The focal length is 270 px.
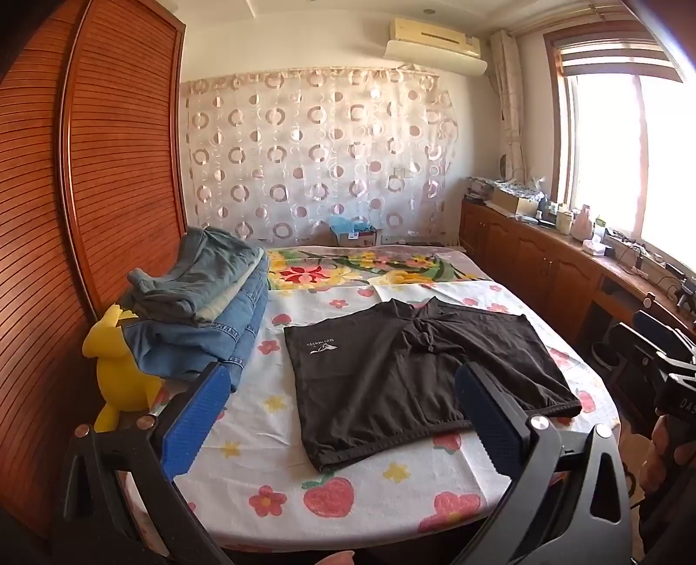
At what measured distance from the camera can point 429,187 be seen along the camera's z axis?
197.8 cm

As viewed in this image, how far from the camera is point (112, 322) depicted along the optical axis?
473mm

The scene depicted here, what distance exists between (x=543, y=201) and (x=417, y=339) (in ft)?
6.170

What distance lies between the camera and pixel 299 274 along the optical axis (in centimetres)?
124.9

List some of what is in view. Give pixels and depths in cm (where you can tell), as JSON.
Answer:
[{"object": "wardrobe", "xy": [108, 174]}, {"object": "flowery bed sheet", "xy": [260, 461], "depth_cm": 22.4}]

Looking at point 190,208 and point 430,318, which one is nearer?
point 430,318

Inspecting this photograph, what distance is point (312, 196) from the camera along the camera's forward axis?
1.972m

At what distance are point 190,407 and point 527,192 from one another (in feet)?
7.132

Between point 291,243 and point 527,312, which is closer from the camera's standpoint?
point 527,312

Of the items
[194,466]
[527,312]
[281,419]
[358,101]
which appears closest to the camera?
[194,466]

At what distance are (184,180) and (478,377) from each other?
2353 millimetres

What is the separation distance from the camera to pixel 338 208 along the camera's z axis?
2.036 m

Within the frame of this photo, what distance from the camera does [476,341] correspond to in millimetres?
369

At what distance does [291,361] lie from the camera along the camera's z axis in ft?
1.188

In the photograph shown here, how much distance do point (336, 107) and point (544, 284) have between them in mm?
1871

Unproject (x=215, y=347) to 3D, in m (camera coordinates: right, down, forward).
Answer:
(-0.154, 0.069, 0.302)

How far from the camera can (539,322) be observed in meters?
0.423

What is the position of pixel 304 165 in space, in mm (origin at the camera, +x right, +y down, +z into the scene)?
(-270, -947, 1858)
